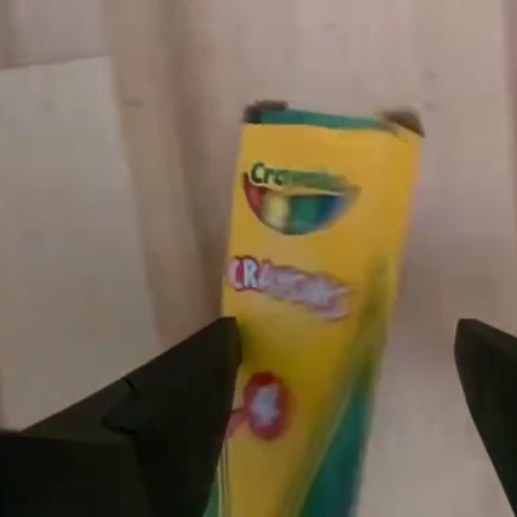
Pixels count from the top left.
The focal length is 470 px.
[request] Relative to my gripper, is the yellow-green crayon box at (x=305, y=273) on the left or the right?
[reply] Pretty sure it's left.
